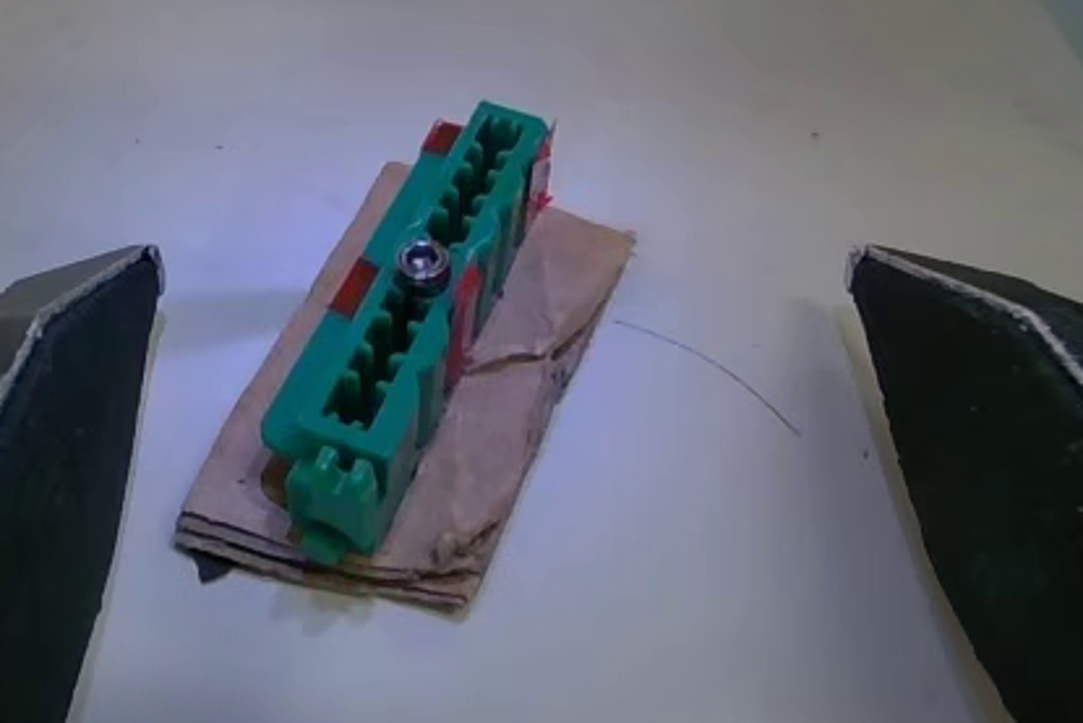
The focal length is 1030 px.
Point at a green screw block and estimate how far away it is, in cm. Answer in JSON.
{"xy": [361, 400], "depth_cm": 9.0}
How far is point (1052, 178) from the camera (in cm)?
12.8
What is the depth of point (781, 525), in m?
0.096
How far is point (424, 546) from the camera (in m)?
0.091
